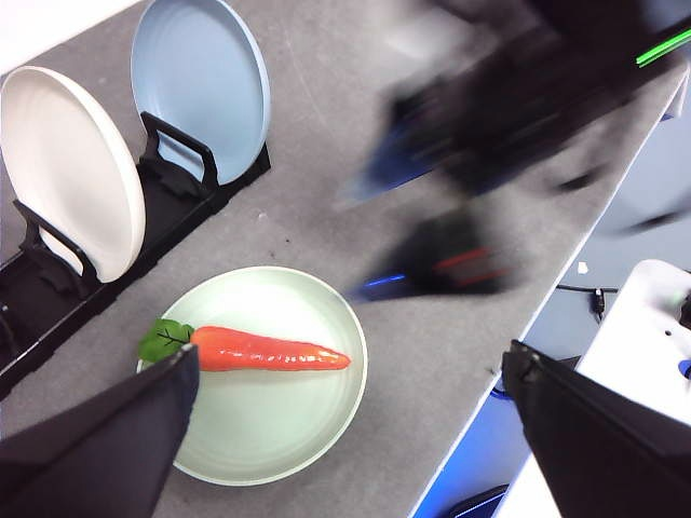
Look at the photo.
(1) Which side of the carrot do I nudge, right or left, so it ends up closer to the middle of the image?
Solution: left
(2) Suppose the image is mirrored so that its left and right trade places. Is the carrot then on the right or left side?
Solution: right
